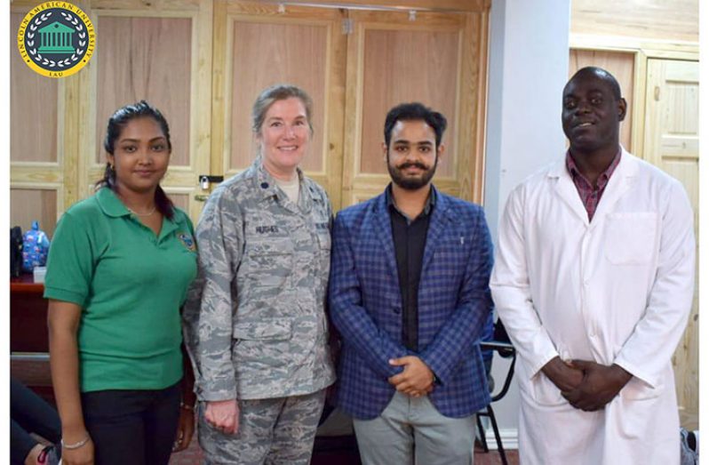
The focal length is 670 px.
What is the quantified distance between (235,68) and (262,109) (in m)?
2.42

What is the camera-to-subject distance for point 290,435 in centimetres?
193

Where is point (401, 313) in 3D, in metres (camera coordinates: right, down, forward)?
(0.13, 0.23, 1.93)

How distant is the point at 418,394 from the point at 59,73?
1504 mm

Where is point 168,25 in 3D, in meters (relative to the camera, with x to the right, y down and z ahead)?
(-1.15, -1.27, 4.12)

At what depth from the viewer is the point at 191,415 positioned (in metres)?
2.00

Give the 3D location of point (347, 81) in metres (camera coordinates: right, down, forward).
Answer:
(-0.04, -0.96, 4.25)

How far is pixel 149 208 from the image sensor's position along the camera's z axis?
1789 mm

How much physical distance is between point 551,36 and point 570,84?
1493 mm

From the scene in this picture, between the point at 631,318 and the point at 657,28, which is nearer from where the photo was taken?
the point at 631,318

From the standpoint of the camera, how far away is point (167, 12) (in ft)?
13.5

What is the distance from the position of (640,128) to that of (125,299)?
3.05 m

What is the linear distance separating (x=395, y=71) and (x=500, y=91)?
118cm

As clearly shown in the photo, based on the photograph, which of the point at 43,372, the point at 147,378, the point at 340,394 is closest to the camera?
the point at 147,378

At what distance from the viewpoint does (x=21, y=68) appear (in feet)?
13.4

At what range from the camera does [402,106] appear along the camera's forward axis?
2.03 metres

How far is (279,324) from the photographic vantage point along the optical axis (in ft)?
6.04

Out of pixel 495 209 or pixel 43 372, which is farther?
pixel 43 372

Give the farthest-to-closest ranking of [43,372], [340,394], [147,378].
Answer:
1. [43,372]
2. [340,394]
3. [147,378]

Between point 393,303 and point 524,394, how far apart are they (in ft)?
1.45

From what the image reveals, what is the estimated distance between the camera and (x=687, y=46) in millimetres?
3590

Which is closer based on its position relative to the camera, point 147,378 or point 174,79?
point 147,378

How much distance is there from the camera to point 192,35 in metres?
4.15
